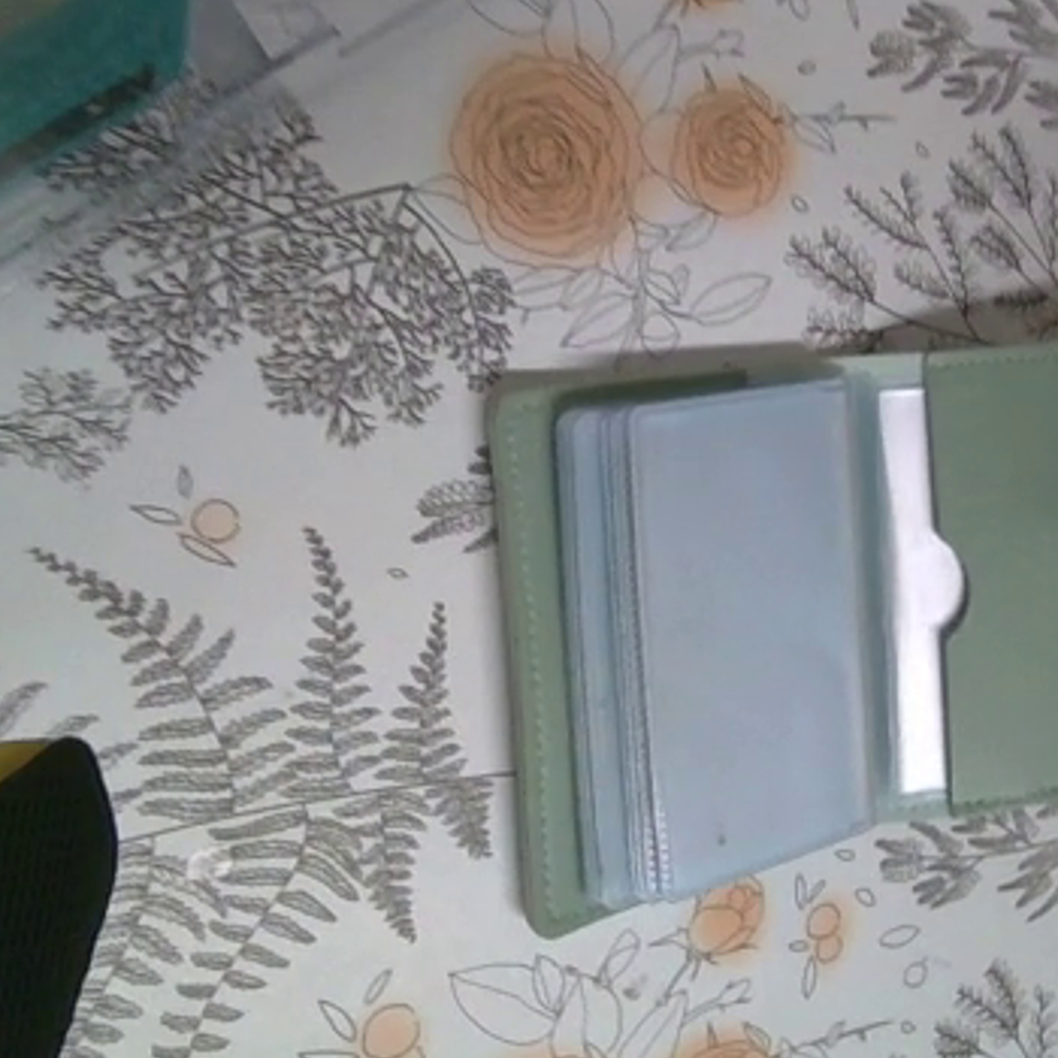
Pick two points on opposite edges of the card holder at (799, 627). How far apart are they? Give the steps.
Physical size ≈ 10.0 cm
Edge pixels: (819, 359), (849, 833)
Size in the image = √((849 − 819)² + (833 − 359)²) = 475 px
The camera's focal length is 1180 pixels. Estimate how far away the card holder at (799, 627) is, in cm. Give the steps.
Depth = focal length × physical size / size in the image = 1180 × 10.0 / 475 = 24.8 cm
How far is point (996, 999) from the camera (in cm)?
28.2
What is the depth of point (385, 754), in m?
0.21
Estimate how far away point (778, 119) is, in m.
0.25
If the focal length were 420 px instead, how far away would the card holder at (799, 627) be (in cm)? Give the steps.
Depth = focal length × physical size / size in the image = 420 × 10.0 / 475 = 8.8 cm
